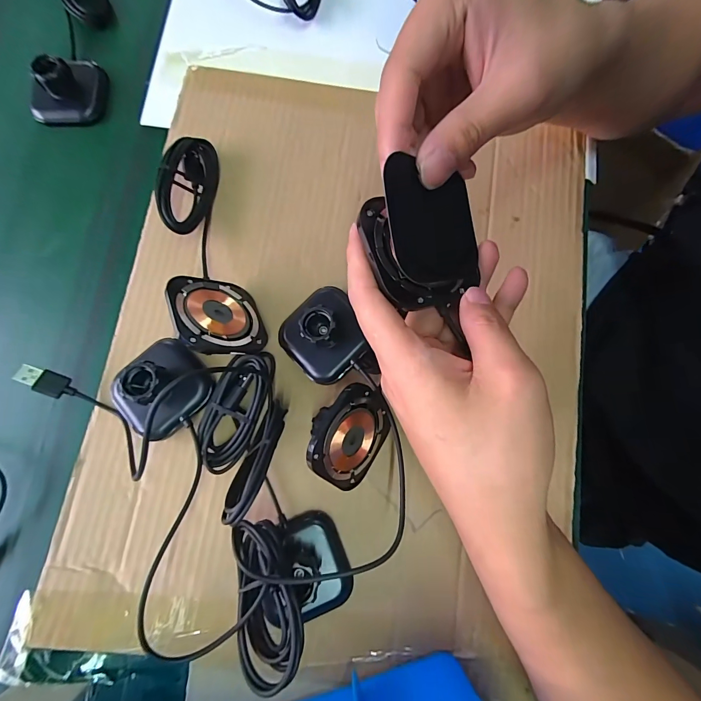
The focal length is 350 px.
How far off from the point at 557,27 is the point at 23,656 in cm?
42.4

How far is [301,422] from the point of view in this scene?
0.250m

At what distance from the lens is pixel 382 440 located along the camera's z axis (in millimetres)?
241

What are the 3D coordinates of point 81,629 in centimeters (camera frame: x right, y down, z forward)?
(-16.5, 17.1, 21.4)

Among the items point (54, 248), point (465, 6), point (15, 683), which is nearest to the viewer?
point (465, 6)

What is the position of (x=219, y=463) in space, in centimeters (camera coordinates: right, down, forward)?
(-8.6, 7.5, 23.0)

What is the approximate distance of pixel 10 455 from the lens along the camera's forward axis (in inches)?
10.18

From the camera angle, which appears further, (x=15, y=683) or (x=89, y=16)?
(x=89, y=16)

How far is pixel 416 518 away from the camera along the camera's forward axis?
0.239 meters

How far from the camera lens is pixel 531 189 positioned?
282 millimetres

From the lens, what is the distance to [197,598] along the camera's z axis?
8.78 inches

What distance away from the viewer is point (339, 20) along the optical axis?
12.25 inches

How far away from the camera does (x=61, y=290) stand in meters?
0.298

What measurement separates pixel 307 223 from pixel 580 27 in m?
0.185

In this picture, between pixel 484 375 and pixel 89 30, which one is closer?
pixel 484 375

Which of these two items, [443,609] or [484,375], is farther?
[443,609]

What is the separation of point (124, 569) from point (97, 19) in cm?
44.7

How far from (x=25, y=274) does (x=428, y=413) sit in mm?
364

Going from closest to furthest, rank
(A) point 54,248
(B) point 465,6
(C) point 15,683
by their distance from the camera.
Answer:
1. (B) point 465,6
2. (C) point 15,683
3. (A) point 54,248

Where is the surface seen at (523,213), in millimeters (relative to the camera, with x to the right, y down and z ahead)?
(138, -109, 279)

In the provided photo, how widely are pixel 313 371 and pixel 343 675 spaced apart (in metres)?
0.193

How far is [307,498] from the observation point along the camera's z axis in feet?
0.785

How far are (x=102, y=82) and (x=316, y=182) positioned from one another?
0.724 ft
